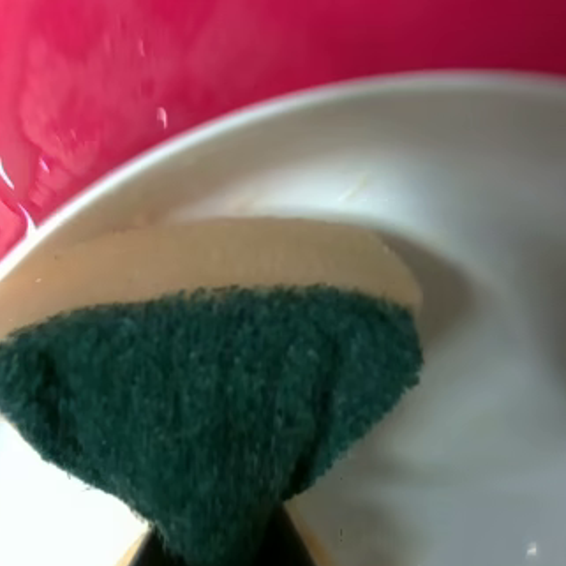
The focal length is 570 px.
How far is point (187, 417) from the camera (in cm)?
7.3
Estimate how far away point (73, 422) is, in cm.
7.5
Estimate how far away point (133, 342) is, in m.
0.074
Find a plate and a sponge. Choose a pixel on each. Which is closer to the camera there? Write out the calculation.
Plate: at (556, 501), depth: about 10.6 cm
Sponge: at (193, 387), depth: about 7.3 cm
Comparison: 7.3 < 10.6
Closer to the camera: sponge
